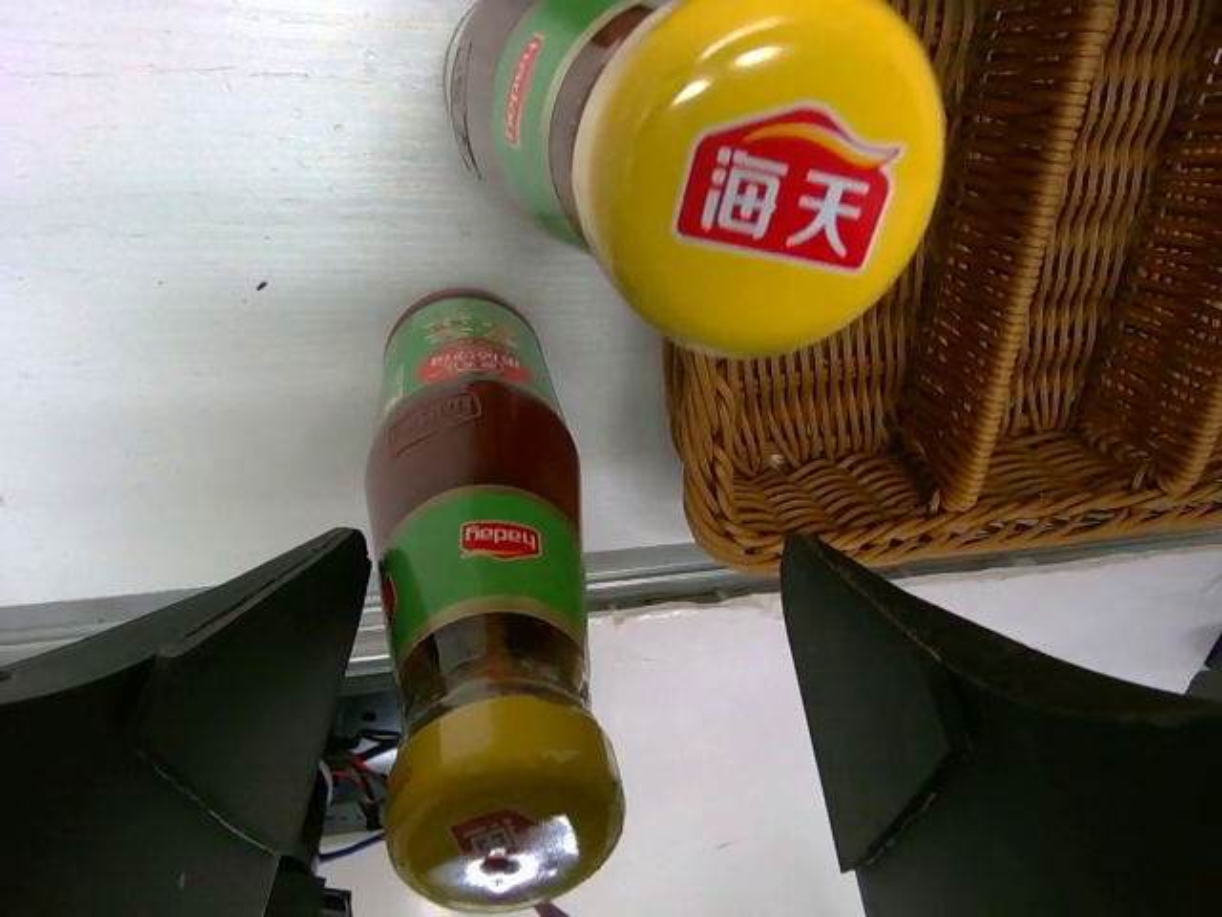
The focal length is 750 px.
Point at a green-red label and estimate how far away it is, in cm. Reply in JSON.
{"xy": [482, 549], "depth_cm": 13.1}
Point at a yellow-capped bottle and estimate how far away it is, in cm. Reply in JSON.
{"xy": [739, 153], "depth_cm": 6.2}
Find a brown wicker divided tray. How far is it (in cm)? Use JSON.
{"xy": [1024, 400], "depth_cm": 30.8}
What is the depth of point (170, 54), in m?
0.205
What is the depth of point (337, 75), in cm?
21.5
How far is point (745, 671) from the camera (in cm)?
36.0
